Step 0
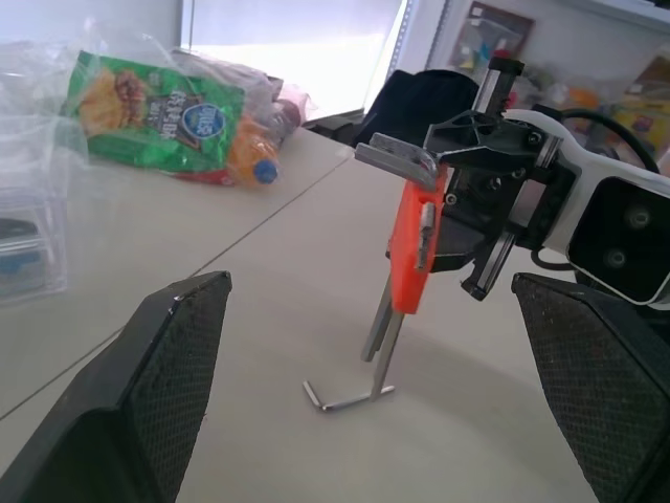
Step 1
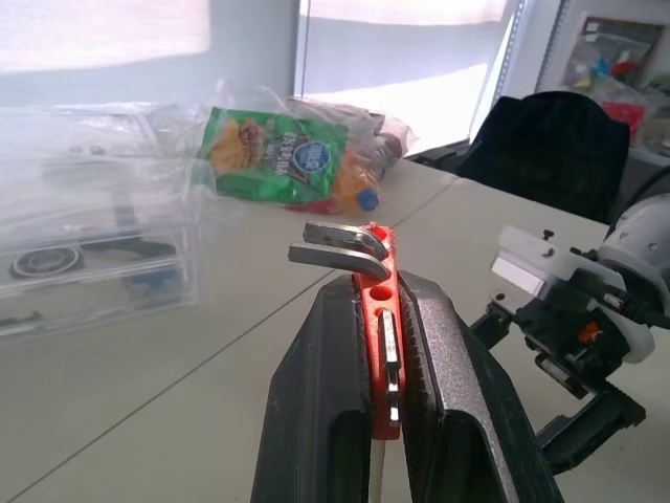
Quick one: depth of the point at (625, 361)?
21.5 cm
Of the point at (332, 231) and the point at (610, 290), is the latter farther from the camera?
yes
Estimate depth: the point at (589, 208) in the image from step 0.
17.5 cm
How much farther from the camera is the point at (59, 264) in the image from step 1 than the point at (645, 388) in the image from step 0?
26.1 cm
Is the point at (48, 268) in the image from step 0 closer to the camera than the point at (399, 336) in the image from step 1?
no
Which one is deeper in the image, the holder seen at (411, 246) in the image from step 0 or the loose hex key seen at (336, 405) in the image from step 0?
the loose hex key
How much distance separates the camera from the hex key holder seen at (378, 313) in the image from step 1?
7.8 cm
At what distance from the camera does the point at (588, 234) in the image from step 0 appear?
17.7 cm
